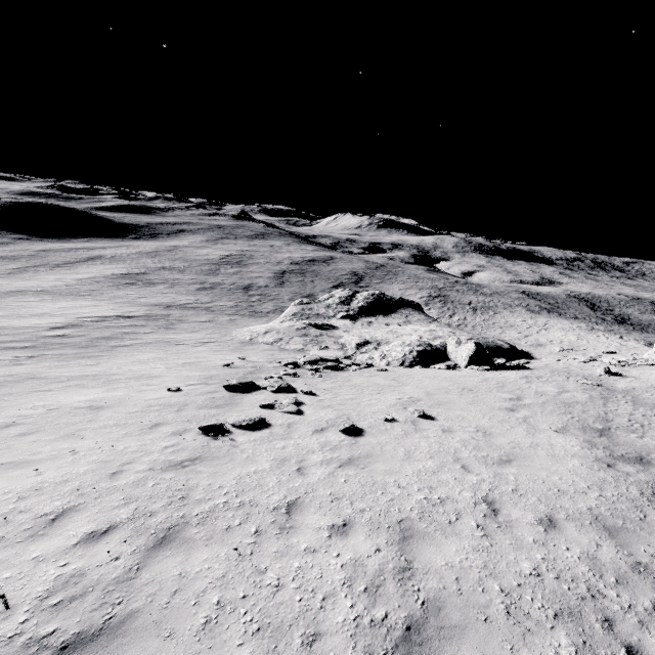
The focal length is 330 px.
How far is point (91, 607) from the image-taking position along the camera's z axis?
426cm

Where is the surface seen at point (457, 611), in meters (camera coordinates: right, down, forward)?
(1.81, 3.93, 4.54)

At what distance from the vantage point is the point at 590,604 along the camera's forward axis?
15.8ft

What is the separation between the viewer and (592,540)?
6059 mm

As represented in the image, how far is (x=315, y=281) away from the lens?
7231 centimetres

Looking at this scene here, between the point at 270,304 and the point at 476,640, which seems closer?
the point at 476,640

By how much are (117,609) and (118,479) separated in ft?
11.2

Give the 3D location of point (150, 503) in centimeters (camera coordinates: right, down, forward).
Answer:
(-344, 342, 638)

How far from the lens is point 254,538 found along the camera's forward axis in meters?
5.59

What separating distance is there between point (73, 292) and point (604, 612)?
5740 centimetres

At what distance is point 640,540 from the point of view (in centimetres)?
614

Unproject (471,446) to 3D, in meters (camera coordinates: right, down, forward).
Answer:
(4.15, 3.44, 9.45)

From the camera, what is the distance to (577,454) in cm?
927

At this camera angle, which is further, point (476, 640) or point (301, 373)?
point (301, 373)

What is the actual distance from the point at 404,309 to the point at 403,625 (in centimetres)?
4190

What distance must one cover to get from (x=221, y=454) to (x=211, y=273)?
66422 mm

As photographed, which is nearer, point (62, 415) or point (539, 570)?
point (539, 570)

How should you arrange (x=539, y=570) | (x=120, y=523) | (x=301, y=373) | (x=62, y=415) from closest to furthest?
(x=539, y=570), (x=120, y=523), (x=62, y=415), (x=301, y=373)

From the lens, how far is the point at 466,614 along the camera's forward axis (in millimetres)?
4504

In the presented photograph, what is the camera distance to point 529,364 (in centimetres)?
2431

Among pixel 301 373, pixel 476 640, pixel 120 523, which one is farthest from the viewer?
pixel 301 373

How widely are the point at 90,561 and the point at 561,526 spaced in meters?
8.26

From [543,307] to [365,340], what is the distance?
197ft
